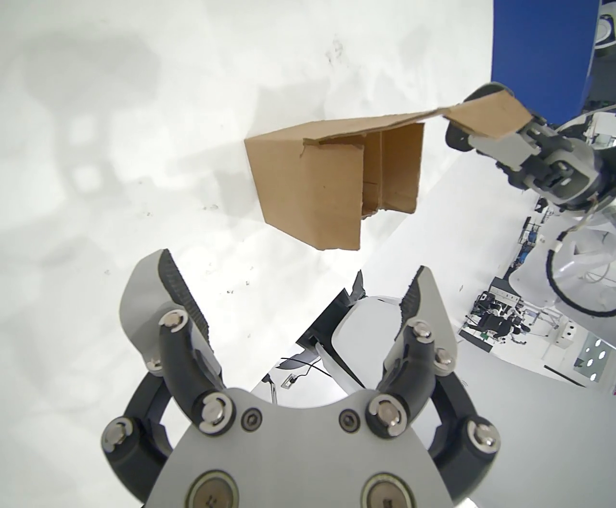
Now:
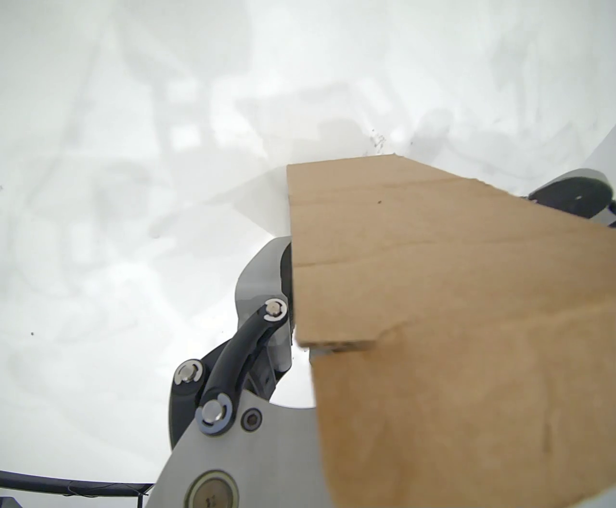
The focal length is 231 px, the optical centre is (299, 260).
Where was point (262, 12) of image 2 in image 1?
out of view
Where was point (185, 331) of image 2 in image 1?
[93, 192]
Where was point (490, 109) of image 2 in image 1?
[408, 72]
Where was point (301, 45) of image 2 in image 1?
out of view
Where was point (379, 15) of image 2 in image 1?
out of view
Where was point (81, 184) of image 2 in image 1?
out of view
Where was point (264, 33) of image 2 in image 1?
out of view
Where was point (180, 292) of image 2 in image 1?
[104, 117]
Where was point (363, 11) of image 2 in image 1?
out of view
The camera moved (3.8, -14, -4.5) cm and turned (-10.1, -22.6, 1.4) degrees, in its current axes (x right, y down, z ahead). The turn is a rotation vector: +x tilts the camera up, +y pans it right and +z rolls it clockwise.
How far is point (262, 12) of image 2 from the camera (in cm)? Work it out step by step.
In image 1: out of view, so can't triangulate
Estimated depth ≈ 12.4 cm
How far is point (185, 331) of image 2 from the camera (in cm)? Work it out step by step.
In image 1: (93, 192)
Lens distortion: too large to triangulate
Estimated depth ≈ 22.1 cm
